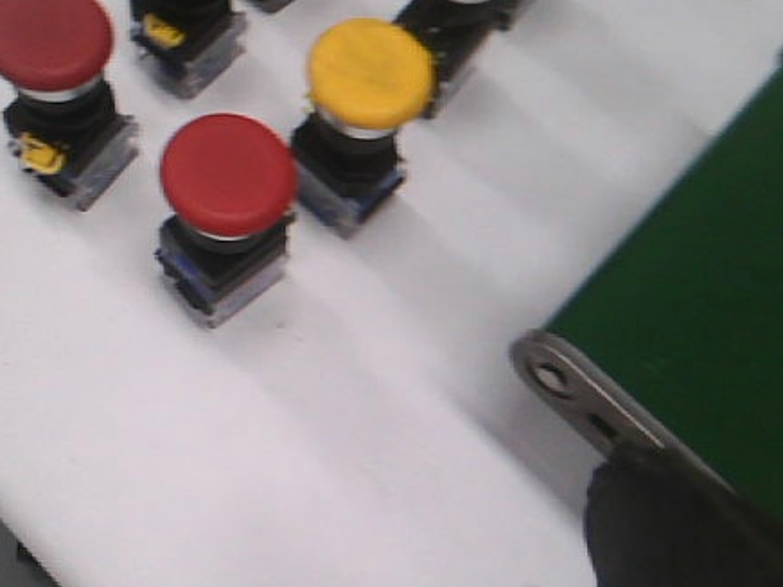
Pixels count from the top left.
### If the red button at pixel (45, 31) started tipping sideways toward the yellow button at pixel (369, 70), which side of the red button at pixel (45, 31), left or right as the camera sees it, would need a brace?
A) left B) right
B

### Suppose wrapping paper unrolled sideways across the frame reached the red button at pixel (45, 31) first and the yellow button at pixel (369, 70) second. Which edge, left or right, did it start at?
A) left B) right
A

